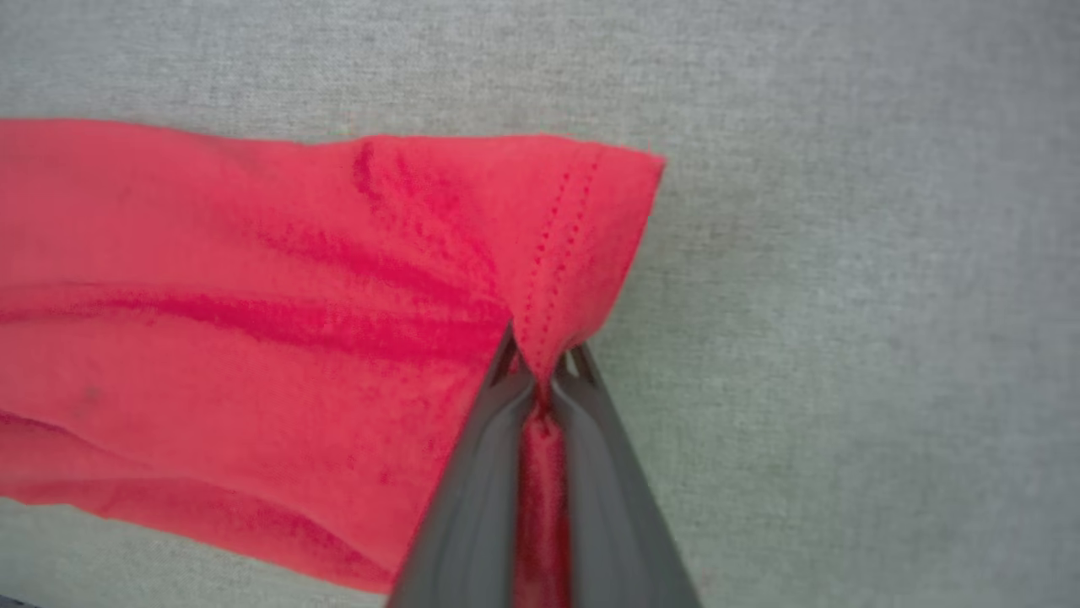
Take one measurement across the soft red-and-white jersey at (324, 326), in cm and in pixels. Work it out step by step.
True size ≈ 13.5 cm
Opposite edges: (316, 578), (331, 144)
Apparent size = √((331 - 316)² + (578 - 144)²) = 434 px
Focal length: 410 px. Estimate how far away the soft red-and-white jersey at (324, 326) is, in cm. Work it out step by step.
Depth = focal length · true size / apparent size = 410 · 13.5 / 434 = 12.8 cm
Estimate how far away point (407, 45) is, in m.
0.121
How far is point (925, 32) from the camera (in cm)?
11.4
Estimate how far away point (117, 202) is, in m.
0.124
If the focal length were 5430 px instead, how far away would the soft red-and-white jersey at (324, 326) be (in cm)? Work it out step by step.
Depth = focal length · true size / apparent size = 5430 · 13.5 / 434 = 168.9 cm
